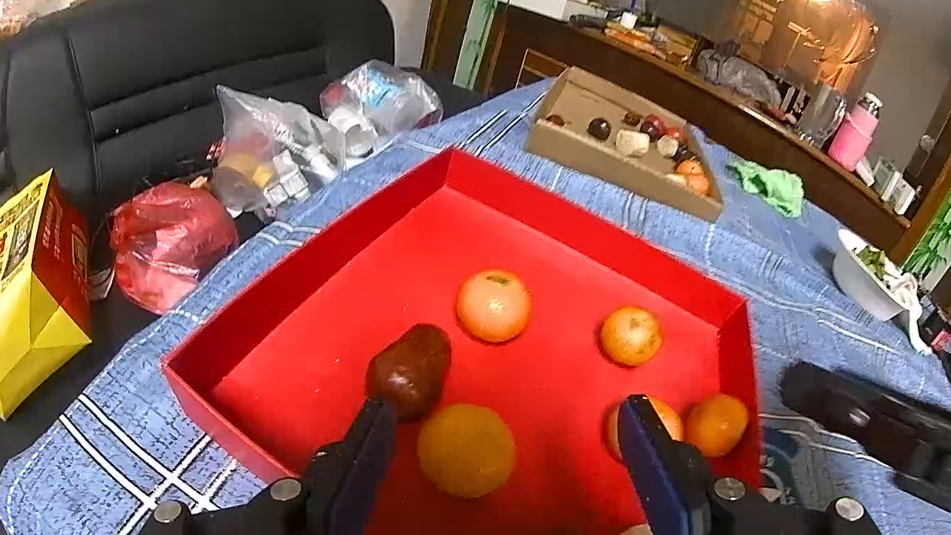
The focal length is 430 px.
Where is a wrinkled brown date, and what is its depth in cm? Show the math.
Location: (409, 372)
Edges: (385, 347), (441, 392)
Span in the image = sqrt((441 - 385)^2 + (392 - 347)^2) = 72 px
Real span ≈ 2.8 cm
Depth = focal length * real span / span in the image = 430 * 2.8 / 72 = 16.7 cm
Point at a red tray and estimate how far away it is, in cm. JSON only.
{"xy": [272, 375], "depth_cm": 16.0}
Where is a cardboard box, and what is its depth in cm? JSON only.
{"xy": [578, 95], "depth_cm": 60.6}
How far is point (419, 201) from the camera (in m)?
0.279
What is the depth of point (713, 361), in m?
0.263
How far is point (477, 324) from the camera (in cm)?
20.3
